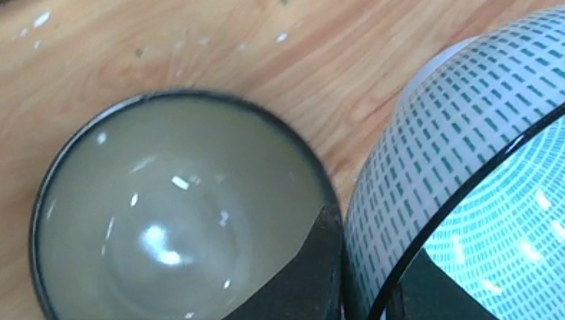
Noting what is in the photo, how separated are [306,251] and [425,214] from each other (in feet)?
0.098

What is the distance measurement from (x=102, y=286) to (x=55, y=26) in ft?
0.427

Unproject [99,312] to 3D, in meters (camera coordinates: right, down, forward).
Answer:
(-0.072, 0.061, 0.263)

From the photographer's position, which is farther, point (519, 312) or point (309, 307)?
point (519, 312)

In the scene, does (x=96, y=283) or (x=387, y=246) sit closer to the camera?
(x=387, y=246)

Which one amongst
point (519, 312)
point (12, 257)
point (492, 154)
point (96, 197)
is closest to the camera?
point (492, 154)

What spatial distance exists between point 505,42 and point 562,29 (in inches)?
0.40

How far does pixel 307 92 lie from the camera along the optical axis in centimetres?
36.3

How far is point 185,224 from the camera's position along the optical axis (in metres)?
0.301

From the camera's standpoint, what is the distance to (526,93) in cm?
8.9

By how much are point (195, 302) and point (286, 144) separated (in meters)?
0.087

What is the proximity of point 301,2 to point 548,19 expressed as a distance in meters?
0.284

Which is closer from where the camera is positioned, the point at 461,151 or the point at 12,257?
the point at 461,151

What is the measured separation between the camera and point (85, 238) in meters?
0.263

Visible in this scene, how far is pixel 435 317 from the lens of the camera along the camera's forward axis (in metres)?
0.081

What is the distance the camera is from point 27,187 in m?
0.295

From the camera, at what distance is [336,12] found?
15.15 inches

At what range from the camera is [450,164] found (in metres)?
0.090

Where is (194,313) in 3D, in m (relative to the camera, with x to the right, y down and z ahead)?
(-0.040, 0.071, 0.296)

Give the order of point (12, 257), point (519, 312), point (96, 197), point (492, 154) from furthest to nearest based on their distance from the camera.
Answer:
point (12, 257)
point (96, 197)
point (519, 312)
point (492, 154)

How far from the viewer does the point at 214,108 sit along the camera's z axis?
0.269 metres

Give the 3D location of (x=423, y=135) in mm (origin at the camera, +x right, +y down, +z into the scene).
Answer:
(23, -4, 100)

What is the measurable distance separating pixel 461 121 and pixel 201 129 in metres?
0.191
